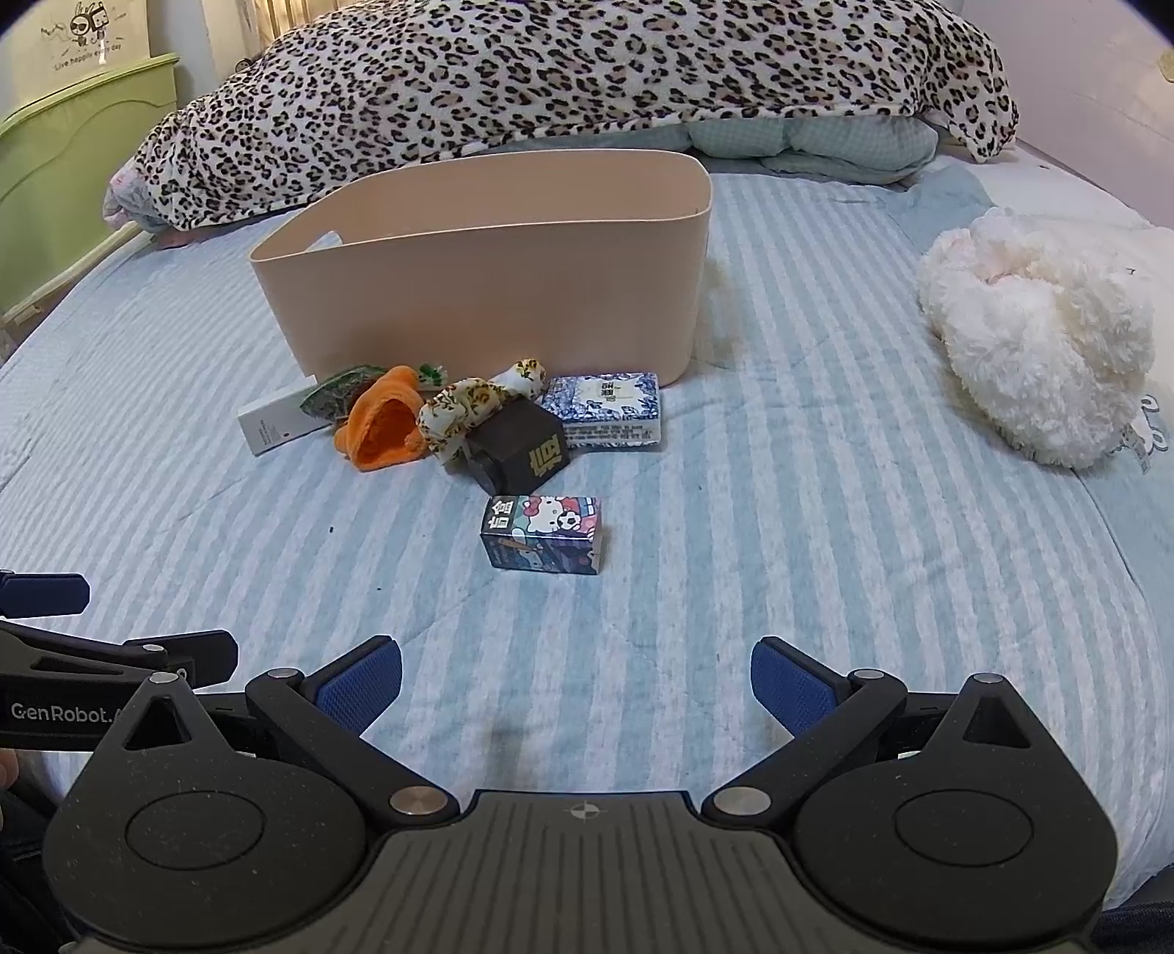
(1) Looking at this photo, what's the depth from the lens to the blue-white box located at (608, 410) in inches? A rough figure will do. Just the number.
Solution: 11
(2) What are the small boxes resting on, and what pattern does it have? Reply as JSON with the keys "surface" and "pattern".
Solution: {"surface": "bed", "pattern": "blue and white stripes"}
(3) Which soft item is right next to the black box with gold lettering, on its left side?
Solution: A white cloth item with a yellow floral print is next to the black box.
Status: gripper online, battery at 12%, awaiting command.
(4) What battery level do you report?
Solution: 12%
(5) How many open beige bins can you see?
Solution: One beige bin
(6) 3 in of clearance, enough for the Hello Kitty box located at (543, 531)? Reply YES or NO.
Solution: YES
